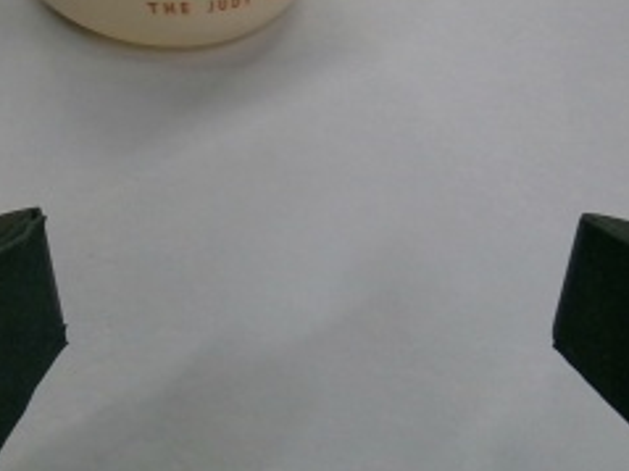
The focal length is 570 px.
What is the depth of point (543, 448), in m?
0.138
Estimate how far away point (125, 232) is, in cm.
15.2
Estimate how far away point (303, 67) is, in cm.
19.2
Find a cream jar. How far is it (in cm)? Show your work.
Pixel: (146, 9)
Opposite edges: (59, 11), (280, 11)
Span in pixels = 280 - 59 = 221 px
True span ≈ 6.9 cm
Distance from the camera = focal length × true span / span in pixels = 570 × 6.9 / 221 = 17.8 cm
